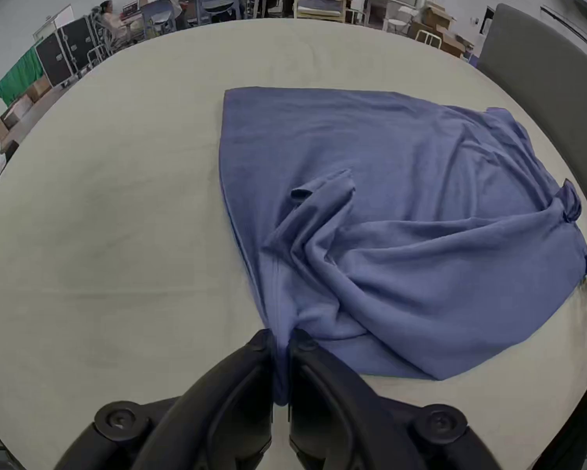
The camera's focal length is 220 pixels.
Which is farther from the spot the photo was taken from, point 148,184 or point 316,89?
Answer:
Point 316,89 is further.
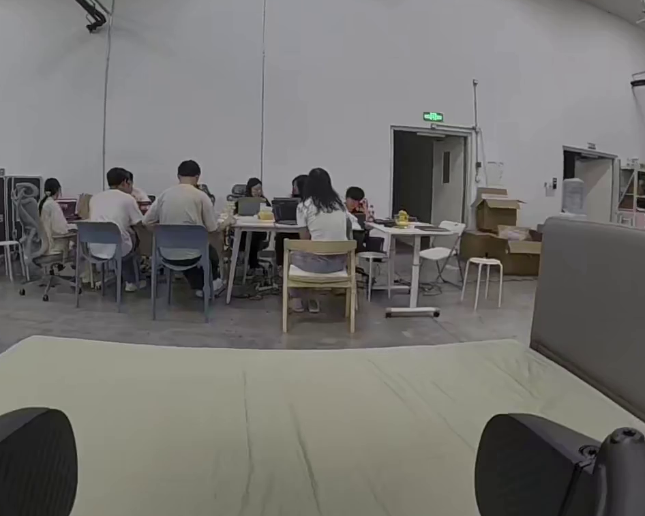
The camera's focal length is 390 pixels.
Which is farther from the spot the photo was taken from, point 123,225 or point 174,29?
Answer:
Point 174,29 is further.
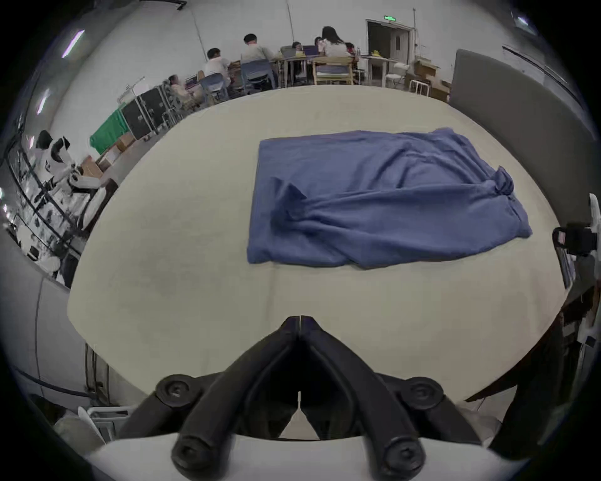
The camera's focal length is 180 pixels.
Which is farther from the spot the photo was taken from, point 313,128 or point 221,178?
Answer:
Point 313,128 is further.
